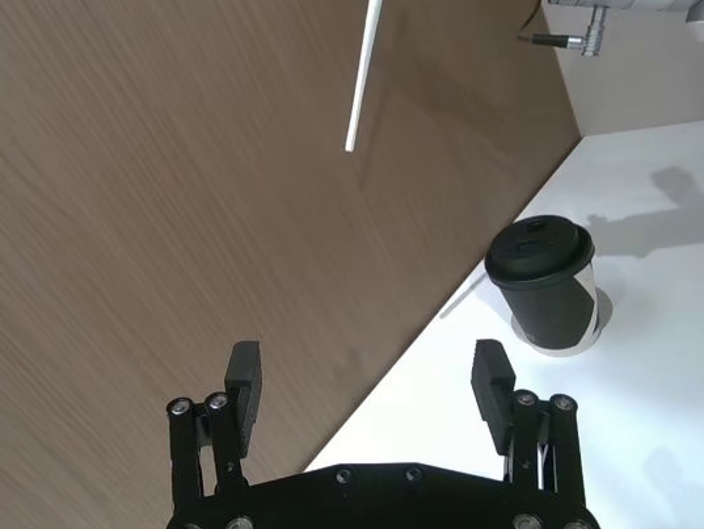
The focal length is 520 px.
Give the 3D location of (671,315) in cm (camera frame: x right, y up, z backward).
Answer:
(27.4, -4.4, -44.2)

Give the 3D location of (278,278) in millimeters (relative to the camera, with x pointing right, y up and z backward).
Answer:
(-65, -13, -459)

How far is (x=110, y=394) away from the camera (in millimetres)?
371

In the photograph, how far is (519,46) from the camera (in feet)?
2.274

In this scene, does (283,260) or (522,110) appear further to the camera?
(522,110)

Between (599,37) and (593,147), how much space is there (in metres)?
0.479

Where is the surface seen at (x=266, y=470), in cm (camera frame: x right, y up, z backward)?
(-7.6, -18.3, -46.0)

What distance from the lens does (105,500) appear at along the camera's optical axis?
0.372 meters

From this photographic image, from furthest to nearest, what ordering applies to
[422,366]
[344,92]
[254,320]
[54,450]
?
[422,366]
[344,92]
[254,320]
[54,450]

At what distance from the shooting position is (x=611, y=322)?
46.6 centimetres

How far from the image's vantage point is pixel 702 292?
450mm

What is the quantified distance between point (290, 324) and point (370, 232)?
0.129 m

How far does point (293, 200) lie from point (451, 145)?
237 mm

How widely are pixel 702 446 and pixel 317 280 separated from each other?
0.319 meters

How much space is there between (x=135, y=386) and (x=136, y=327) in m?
0.044

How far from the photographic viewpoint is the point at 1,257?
1.059ft

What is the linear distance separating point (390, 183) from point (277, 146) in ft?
0.465

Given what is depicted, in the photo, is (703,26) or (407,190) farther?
(407,190)

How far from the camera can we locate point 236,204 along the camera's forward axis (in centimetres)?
42.8

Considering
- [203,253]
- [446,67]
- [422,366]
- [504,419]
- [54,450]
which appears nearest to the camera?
[504,419]

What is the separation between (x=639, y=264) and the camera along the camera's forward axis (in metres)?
0.516

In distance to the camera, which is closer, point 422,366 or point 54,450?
point 54,450

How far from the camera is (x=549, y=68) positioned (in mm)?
749
